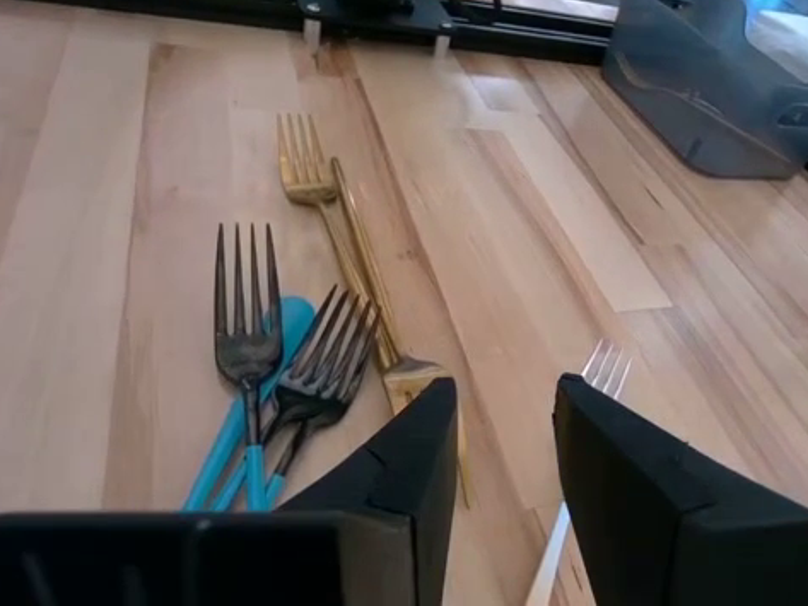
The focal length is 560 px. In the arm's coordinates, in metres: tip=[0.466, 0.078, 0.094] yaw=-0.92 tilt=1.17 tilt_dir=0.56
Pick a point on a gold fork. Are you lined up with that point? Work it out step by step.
Gold fork: pixel (311, 192)
Where the gripper would land if lowered straight down: (421, 582)
Gap right in the image ≈ -0.072 m
Gap up in the image ≈ 0.187 m
Image right, in the arm's axes = (cos(yaw), sin(yaw)) = (cos(-0.92), sin(-0.92)) = (0.606, -0.796)
Image up, in the arm's axes = (-sin(yaw), cos(yaw)) = (0.796, 0.606)
Move = gap right · image right + gap up · image up = -0.072 · (0.606, -0.796) + 0.187 · (0.796, 0.606) = (0.105, 0.171) m
New position = tip + move = (0.466, 0.078) + (0.105, 0.171) = (0.571, 0.249) m
Distance to move = √(0.105² + 0.171²) = 0.201 m
Lined up (within 0.02 m)? 0.201 ≥ 0.02, so no
